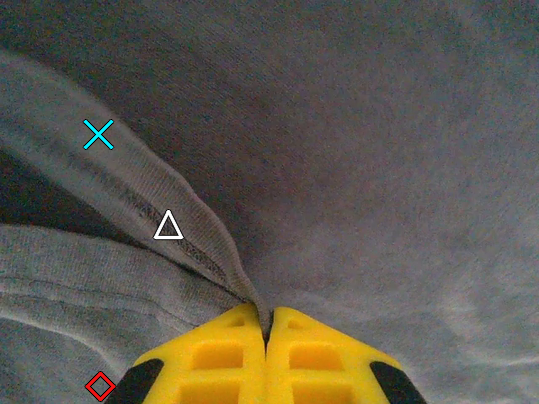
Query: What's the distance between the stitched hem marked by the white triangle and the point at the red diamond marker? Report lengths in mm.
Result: 81
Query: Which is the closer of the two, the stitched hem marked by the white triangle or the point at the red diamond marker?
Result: stitched hem marked by the white triangle
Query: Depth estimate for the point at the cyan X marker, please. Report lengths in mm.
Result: 104
